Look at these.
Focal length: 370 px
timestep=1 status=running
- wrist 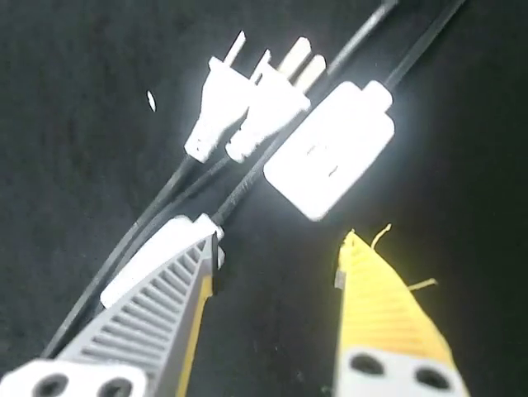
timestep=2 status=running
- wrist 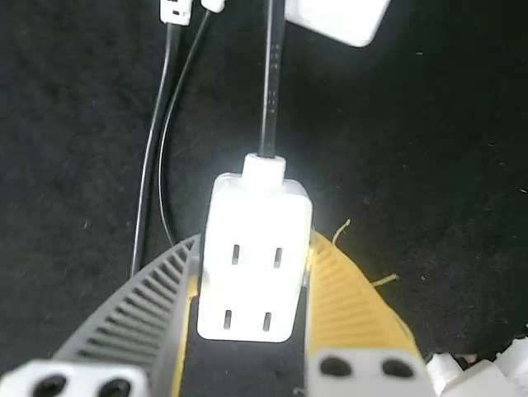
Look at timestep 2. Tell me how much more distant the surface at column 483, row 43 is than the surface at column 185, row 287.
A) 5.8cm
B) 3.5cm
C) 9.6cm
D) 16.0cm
B
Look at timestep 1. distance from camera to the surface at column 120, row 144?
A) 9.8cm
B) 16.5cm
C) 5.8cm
B
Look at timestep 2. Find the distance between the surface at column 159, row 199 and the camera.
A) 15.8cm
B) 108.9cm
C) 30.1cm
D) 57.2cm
A
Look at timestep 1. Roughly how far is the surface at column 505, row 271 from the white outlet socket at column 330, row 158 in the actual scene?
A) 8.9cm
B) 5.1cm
A
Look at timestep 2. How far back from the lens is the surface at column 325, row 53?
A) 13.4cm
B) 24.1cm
A
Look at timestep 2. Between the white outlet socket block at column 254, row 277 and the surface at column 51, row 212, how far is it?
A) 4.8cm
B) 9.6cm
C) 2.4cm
B
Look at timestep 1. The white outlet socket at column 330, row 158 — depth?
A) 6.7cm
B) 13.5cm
B
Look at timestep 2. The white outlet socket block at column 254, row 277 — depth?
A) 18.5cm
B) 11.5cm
B
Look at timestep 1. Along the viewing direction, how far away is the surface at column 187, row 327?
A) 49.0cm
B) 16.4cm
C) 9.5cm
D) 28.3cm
C
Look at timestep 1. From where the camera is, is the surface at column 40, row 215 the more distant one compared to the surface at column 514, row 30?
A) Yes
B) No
A
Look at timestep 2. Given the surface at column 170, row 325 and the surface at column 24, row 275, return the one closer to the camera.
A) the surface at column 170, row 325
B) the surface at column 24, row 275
A
